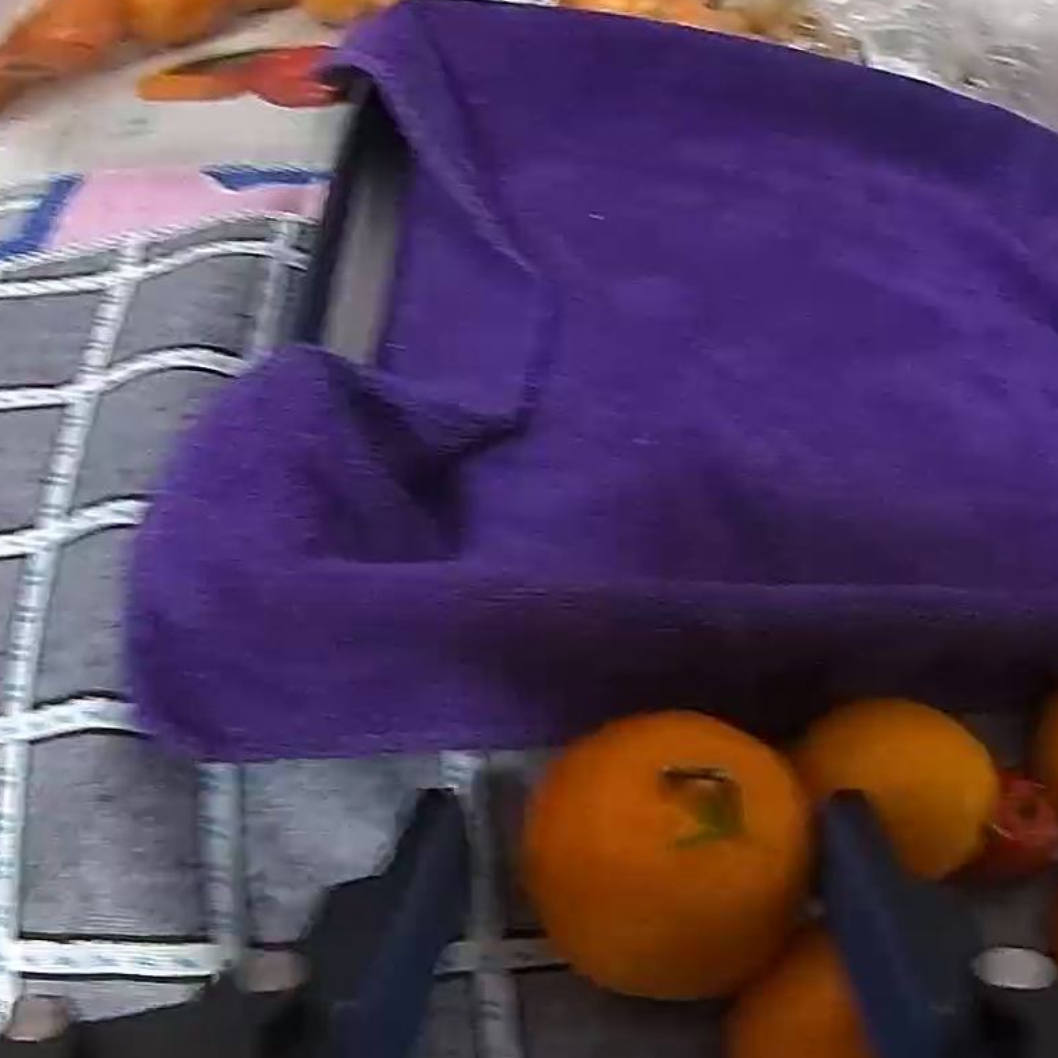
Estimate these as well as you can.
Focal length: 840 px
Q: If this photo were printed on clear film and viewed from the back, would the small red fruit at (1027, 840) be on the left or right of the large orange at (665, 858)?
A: Left.
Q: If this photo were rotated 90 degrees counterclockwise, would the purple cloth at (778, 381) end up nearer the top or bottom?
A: Top.
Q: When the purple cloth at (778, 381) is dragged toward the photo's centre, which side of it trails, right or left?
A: Right.
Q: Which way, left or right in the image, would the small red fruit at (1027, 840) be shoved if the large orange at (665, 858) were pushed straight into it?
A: Right.
